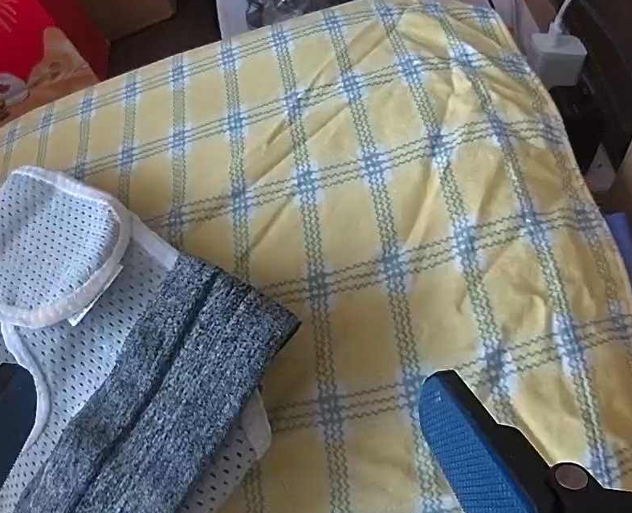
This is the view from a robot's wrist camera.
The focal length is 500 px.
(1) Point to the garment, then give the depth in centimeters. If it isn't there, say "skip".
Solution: (120,468), 13.4 centimetres
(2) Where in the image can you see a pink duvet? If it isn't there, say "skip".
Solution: skip
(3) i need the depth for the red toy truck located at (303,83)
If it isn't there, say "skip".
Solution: skip
